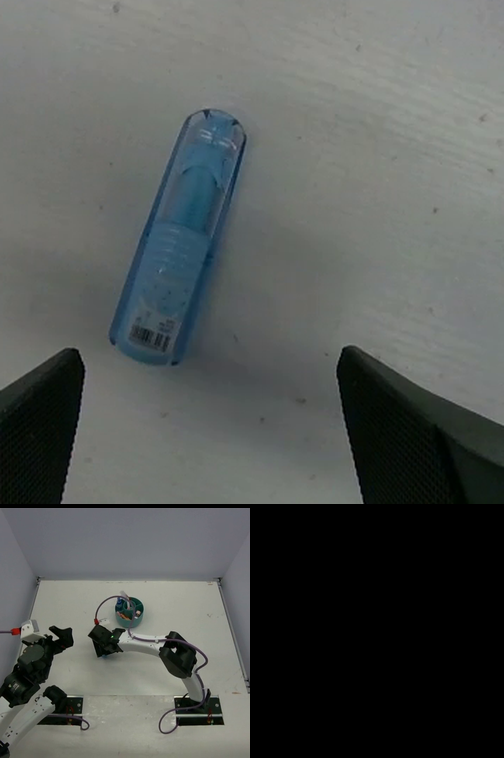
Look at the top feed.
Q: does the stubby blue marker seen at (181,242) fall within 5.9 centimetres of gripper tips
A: yes
